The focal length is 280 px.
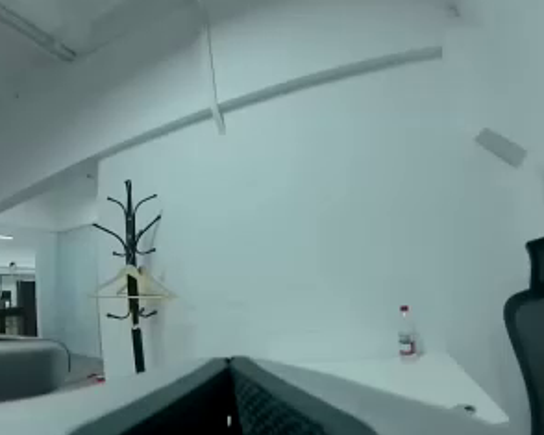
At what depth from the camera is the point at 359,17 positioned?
1396mm

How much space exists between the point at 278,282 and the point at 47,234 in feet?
13.545

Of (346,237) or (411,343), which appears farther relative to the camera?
(346,237)

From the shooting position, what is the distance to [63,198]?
349.8 centimetres

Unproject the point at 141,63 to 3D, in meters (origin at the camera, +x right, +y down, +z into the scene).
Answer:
(-1.012, -1.246, 1.903)

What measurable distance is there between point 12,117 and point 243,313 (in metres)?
3.969

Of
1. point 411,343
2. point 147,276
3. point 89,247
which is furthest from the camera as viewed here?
point 89,247

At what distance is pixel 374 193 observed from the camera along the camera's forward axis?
1.292m

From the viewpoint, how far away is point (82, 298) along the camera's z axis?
3.324m

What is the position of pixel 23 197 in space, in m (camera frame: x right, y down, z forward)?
(-2.727, -0.228, 2.350)

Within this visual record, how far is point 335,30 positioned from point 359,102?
478 millimetres

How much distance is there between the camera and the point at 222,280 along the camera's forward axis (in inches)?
56.67

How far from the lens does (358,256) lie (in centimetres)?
126.4

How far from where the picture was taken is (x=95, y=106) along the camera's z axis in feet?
6.561

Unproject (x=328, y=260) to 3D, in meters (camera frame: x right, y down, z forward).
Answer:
(0.265, 0.198, 1.300)

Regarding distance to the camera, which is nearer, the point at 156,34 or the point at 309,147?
the point at 309,147

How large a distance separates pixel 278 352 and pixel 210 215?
2.656 ft

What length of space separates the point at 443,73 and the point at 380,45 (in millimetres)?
357

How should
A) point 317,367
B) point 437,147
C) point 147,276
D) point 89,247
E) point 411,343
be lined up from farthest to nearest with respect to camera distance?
1. point 89,247
2. point 147,276
3. point 437,147
4. point 317,367
5. point 411,343

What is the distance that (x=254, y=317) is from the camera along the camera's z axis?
135.2 centimetres

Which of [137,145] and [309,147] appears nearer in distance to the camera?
[309,147]

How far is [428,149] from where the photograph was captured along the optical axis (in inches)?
49.12

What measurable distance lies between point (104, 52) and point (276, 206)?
7.593ft
